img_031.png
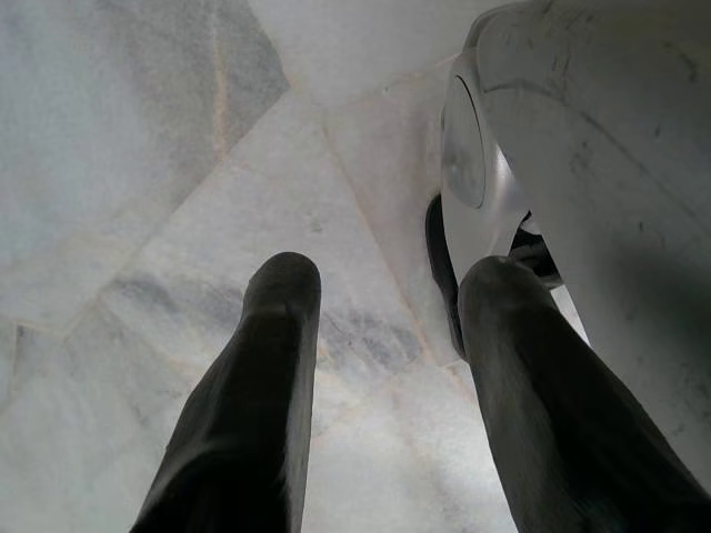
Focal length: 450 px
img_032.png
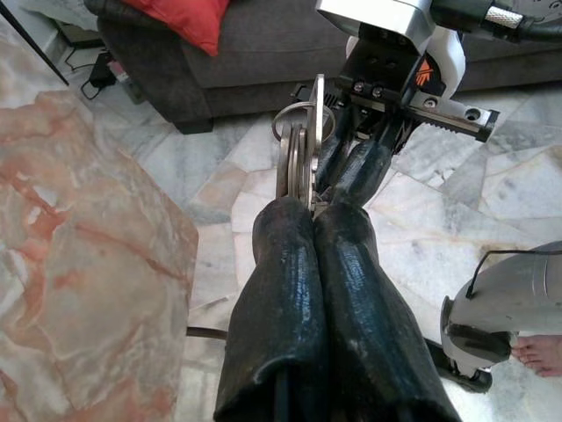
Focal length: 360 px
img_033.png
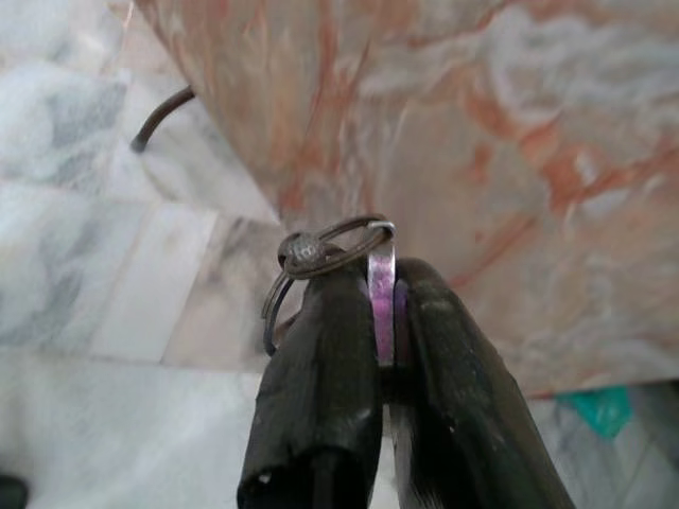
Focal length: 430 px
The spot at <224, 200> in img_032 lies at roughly 113.3 cm from the camera.
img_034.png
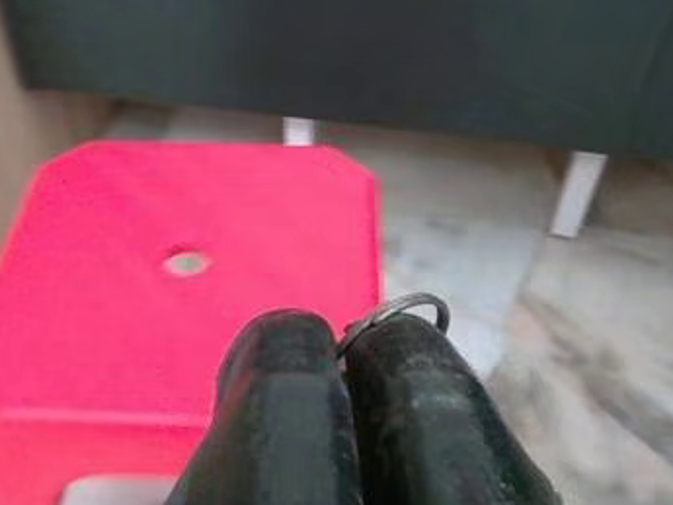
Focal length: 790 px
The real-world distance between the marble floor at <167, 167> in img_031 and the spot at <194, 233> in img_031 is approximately 8.2 cm.
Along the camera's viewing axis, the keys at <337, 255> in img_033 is 8.8 cm out.
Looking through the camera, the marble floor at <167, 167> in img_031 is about 52.7 cm away.
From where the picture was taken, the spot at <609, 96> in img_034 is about 92.1 cm away.
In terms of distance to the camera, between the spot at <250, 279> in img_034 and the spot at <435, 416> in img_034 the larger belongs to the spot at <250, 279> in img_034.
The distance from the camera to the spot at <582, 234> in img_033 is 34.8 cm.
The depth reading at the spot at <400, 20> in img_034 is 89.2 cm.
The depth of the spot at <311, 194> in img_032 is 11.3 cm.
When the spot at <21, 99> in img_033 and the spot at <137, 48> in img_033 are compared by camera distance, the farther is the spot at <137, 48> in img_033.
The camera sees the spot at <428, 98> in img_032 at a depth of 17.2 cm.
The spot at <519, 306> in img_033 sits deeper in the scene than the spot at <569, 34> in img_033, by 12.2 cm.
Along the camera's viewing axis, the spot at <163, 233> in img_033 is 80.8 cm out.
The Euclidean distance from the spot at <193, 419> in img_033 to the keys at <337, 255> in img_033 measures 73.0 cm.
